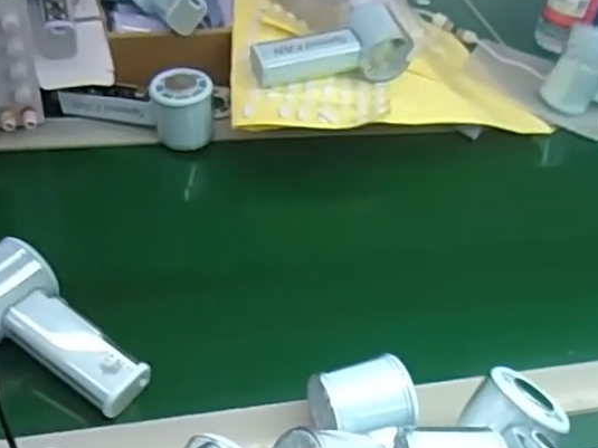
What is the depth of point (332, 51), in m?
0.659
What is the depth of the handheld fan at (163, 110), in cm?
67.3
